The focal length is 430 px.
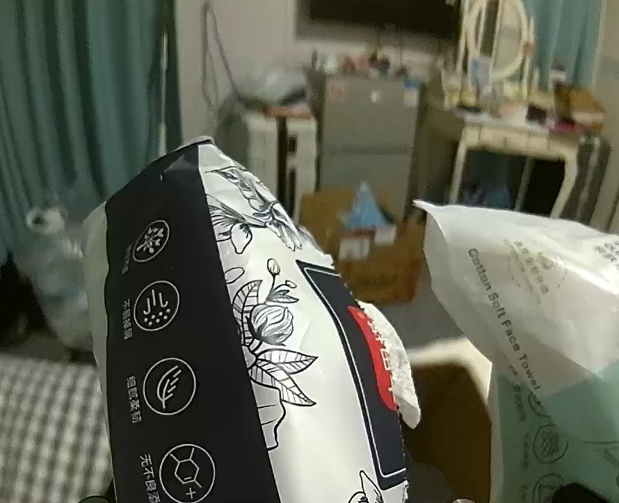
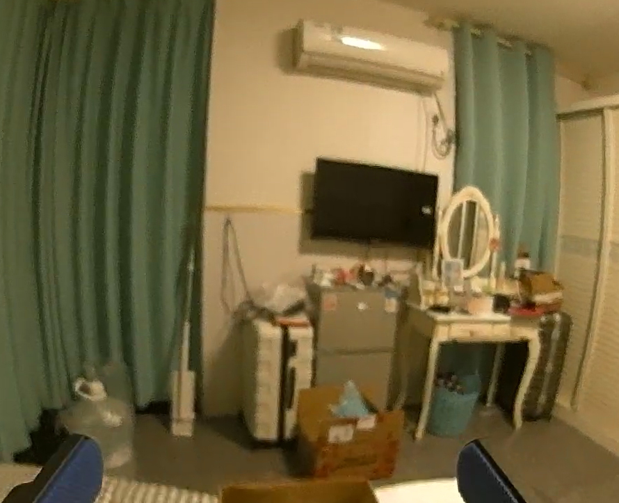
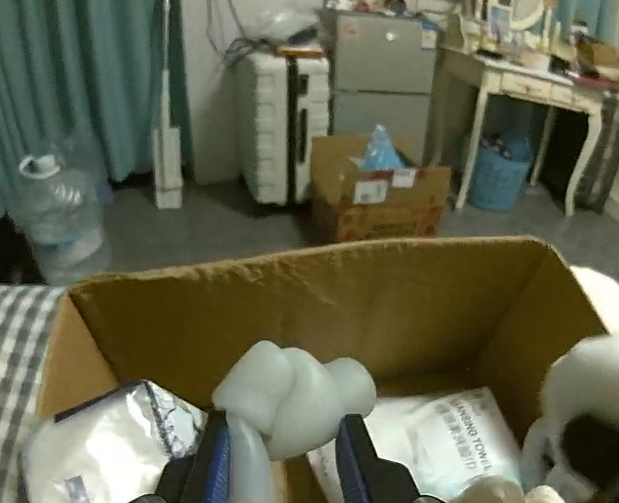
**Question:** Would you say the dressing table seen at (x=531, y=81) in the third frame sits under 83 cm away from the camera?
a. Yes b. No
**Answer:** b

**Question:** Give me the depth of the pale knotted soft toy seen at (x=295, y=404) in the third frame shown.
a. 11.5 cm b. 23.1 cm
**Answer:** a

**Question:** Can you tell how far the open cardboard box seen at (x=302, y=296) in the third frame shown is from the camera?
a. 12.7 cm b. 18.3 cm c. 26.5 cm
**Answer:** b

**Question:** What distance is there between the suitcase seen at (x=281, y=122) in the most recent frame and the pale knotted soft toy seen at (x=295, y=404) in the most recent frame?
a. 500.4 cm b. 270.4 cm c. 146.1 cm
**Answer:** c

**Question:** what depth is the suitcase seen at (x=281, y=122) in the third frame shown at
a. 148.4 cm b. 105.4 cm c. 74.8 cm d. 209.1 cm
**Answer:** a

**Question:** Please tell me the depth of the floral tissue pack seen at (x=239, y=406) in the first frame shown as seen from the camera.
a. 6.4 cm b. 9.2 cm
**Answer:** a

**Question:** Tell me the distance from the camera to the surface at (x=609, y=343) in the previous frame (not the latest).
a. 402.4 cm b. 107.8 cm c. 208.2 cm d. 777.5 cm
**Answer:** c

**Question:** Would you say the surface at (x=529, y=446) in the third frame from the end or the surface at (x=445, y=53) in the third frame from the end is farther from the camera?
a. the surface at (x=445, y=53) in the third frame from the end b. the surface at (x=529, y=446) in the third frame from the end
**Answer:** a

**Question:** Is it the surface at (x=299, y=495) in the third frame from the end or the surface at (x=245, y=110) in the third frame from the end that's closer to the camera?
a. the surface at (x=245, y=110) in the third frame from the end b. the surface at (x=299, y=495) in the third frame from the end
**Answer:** b

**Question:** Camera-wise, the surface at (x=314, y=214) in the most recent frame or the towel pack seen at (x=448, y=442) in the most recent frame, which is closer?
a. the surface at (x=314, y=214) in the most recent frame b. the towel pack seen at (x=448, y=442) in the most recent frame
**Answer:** b

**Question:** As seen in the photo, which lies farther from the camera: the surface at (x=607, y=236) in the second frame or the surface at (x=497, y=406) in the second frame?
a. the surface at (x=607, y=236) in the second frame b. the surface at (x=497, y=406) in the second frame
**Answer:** b

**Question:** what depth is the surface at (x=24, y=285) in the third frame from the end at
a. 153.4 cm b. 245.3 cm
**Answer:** a

